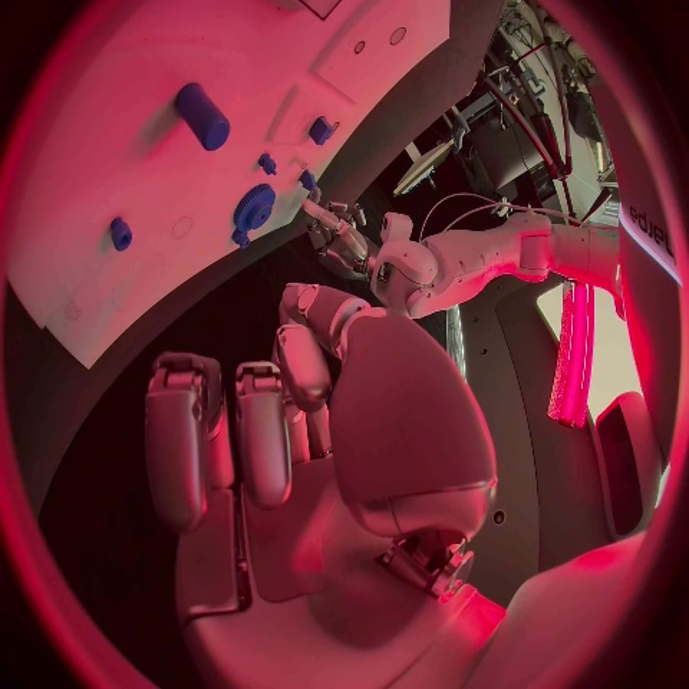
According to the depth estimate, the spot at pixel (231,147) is 4.6 in from the camera.
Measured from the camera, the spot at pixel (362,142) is 12.0 in away.
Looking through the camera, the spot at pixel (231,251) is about 10.6 in away.
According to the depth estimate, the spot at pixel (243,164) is 5.8 in from the camera.
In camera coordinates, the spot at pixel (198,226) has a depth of 6.2 in.
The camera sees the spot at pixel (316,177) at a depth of 11.7 in.
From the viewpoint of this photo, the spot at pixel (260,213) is 8.4 in away.
